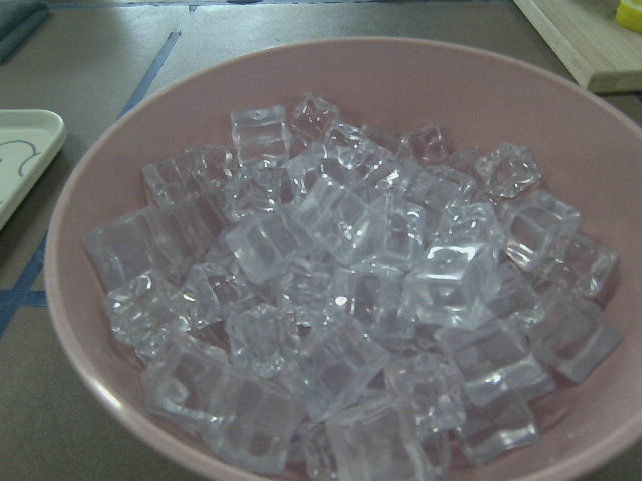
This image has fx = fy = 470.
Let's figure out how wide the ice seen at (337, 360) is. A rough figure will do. I'd estimate 3 cm.
